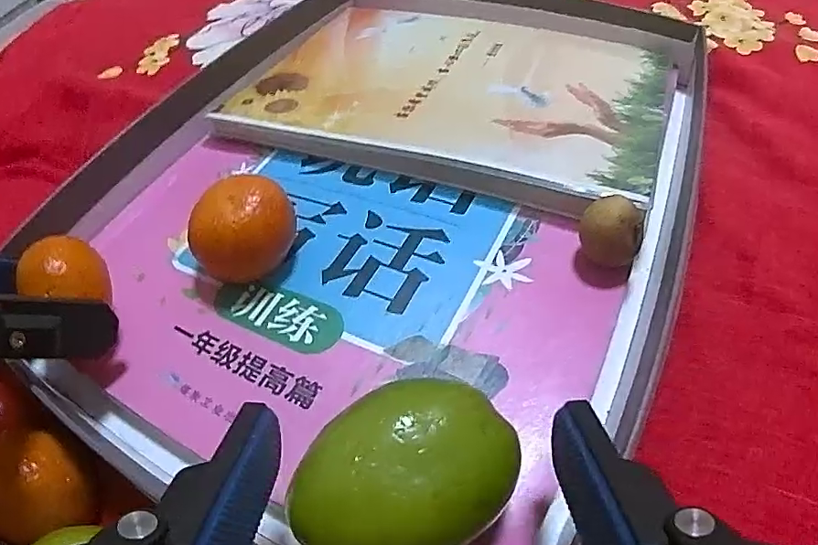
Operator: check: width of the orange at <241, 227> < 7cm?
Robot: yes
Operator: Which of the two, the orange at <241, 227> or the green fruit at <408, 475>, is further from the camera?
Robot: The orange is further away.
